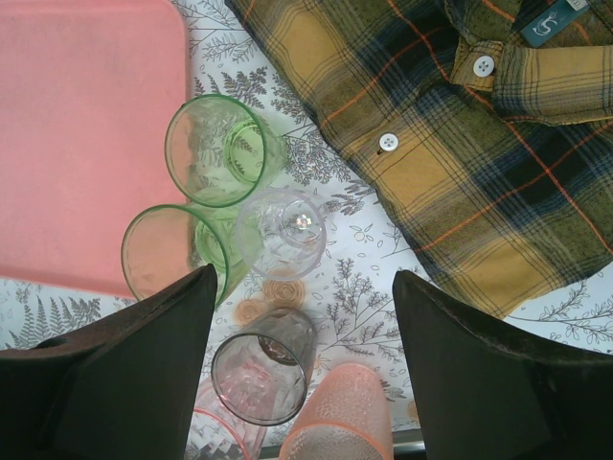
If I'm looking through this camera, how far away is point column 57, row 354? 6.2 centimeters
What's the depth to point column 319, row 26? 25.5 centimeters
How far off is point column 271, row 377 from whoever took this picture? 32.3 centimeters
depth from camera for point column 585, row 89 22.6 centimeters
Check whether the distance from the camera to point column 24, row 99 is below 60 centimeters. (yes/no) yes
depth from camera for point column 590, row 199 24.0 centimeters
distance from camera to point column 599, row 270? 25.1 centimeters
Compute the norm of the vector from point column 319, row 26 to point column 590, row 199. 21.2 centimeters
